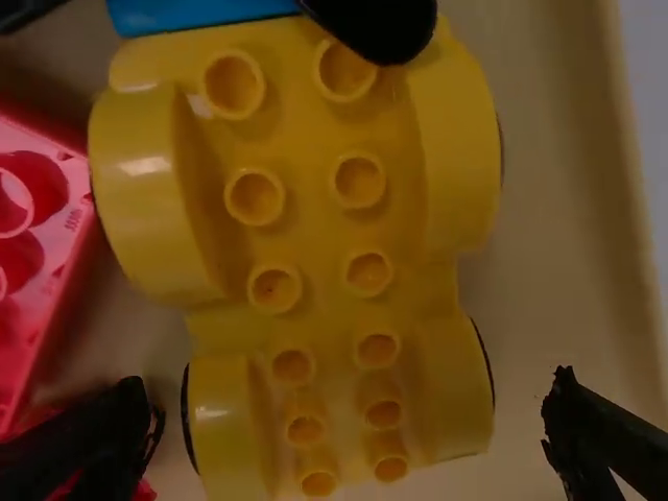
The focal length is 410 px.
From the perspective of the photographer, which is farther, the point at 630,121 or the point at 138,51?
the point at 630,121

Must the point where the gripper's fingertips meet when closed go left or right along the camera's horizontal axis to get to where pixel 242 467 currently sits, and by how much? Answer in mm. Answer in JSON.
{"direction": "left", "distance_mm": 19}

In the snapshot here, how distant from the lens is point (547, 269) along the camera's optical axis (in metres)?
0.102

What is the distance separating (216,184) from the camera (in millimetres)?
65

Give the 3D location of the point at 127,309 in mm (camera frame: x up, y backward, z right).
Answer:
(-12, -91, -48)

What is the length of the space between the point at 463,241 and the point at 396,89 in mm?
27

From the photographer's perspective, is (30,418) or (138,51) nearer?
(138,51)

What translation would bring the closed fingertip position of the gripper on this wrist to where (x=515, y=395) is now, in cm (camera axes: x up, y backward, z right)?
(-0.6, -2.2, 4.9)

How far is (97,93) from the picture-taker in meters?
0.074

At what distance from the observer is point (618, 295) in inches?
4.10

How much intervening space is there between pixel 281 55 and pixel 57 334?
0.075 metres

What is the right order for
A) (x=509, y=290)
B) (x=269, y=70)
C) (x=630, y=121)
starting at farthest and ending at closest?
(x=509, y=290) → (x=630, y=121) → (x=269, y=70)

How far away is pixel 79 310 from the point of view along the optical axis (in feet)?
0.294

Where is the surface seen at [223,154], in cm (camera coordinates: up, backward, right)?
(1.6, -6.4, -1.9)

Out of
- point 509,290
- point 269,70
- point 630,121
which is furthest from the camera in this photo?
point 509,290

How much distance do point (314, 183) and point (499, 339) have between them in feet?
0.235

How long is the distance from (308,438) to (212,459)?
18 mm

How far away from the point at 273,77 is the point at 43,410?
9.5cm

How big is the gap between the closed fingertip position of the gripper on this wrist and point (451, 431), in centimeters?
2.7

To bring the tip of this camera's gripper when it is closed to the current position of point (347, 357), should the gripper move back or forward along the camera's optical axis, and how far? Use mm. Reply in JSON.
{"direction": "back", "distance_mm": 18}

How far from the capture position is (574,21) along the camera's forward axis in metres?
0.078

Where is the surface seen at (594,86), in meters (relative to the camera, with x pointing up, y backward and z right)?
(0.034, -0.083, 0.051)

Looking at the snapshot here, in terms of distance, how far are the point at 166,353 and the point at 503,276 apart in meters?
0.084

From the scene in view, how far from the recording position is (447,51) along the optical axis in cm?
6.2

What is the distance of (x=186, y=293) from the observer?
0.216 feet

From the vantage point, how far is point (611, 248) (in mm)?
99

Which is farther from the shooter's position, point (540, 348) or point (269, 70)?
point (540, 348)
